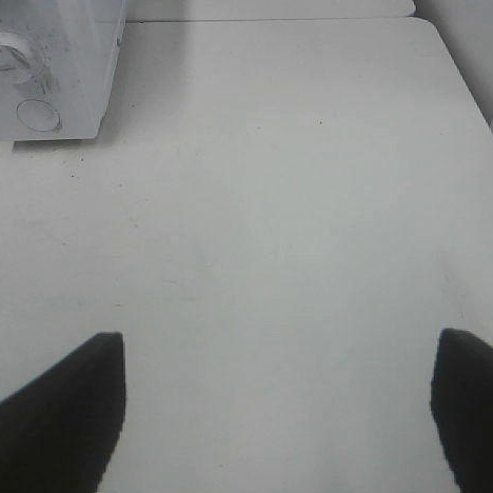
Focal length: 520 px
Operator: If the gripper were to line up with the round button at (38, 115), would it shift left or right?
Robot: Left, as far as I can tell.
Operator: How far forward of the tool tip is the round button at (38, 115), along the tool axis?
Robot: About 391 mm along the axis.
